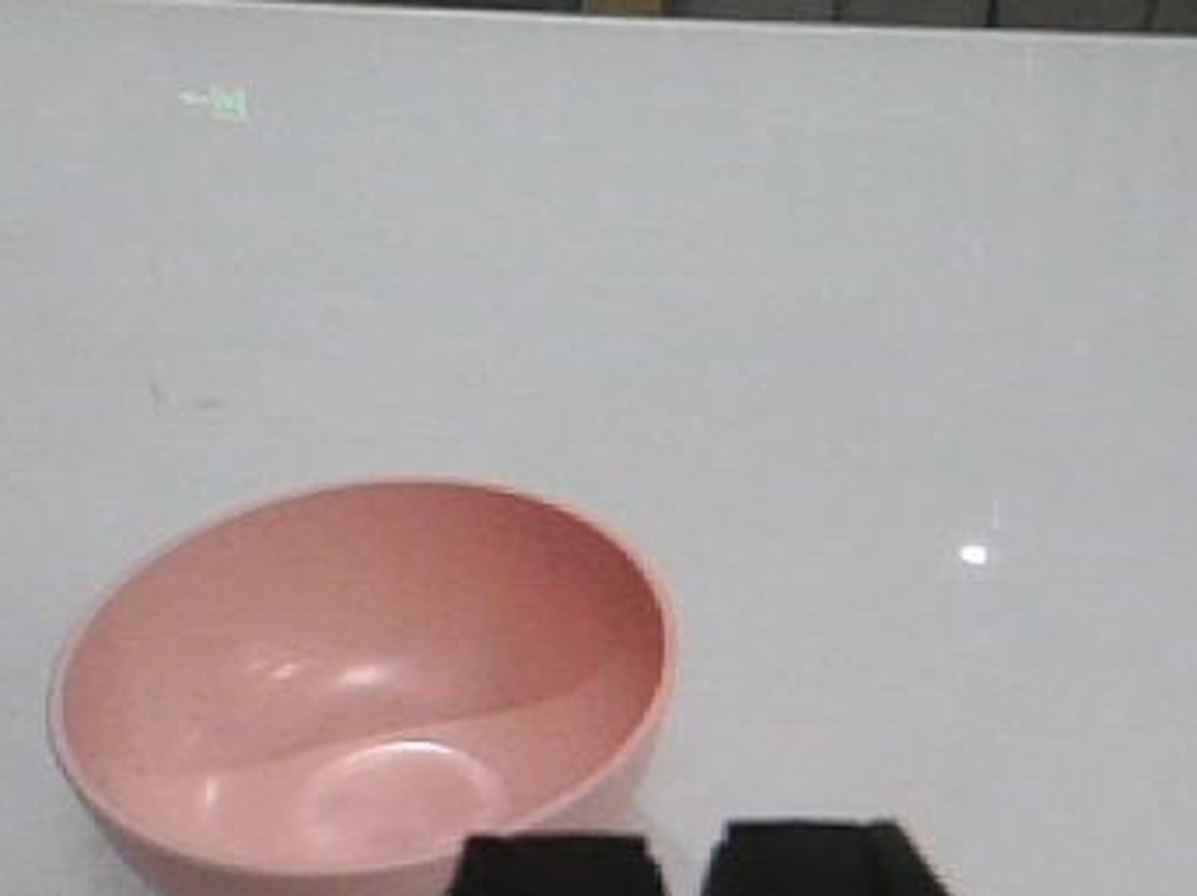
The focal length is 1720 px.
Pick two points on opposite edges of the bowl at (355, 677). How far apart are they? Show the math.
Actual size: about 13.0 cm
Opposite edges: (123, 852), (621, 540)
Apparent size = sqrt((621 - 123)^2 + (852 - 540)^2) = 588 px
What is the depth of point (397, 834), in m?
0.397
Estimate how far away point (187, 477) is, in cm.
53.8
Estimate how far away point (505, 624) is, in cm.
42.1
